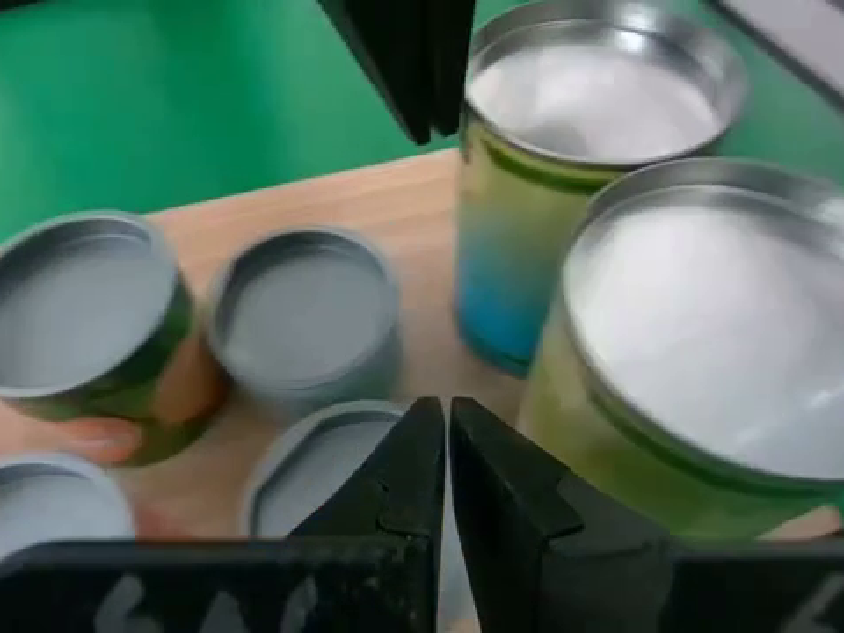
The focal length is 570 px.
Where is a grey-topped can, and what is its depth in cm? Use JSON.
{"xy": [81, 319], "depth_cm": 16.3}
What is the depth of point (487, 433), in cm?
8.7
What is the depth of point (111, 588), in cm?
3.5
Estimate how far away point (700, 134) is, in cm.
12.6
